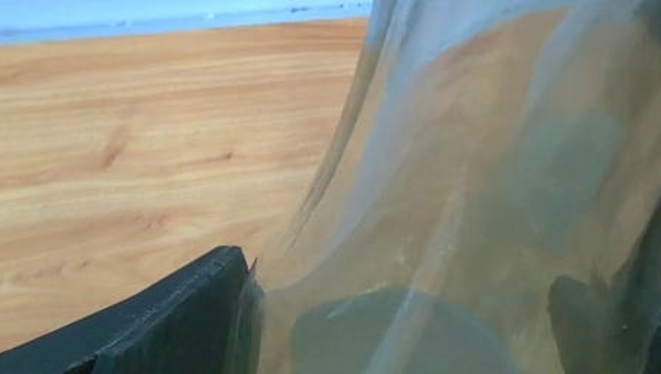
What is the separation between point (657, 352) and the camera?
10.2 cm

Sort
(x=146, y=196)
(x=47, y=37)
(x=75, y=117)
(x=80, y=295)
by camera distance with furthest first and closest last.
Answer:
(x=47, y=37), (x=75, y=117), (x=146, y=196), (x=80, y=295)

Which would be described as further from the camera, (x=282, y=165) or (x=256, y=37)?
(x=256, y=37)

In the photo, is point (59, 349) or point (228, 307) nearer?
point (59, 349)

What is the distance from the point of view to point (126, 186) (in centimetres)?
33.7

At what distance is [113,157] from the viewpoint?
1.139ft

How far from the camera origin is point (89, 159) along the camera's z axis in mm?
346

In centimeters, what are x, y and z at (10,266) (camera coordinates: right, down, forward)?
(-14.8, 3.7, 31.7)

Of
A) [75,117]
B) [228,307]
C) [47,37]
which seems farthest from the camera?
[47,37]

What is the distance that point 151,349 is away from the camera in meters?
0.102

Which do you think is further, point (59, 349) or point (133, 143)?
point (133, 143)

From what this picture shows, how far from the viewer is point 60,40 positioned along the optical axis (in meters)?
0.390

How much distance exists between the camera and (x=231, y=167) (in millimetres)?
339

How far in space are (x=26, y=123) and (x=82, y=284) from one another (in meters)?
0.105

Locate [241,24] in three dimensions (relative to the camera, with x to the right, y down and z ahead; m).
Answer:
(-0.054, -0.101, 0.403)

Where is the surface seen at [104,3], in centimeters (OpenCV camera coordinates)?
(-13.5, -11.1, 40.4)

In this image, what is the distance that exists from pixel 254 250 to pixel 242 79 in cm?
10.8

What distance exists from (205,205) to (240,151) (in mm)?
36

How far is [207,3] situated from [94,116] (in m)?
0.104

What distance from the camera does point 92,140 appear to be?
0.353m

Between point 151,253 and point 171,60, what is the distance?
122 millimetres

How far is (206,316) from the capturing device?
0.125m

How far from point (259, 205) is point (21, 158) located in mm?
127
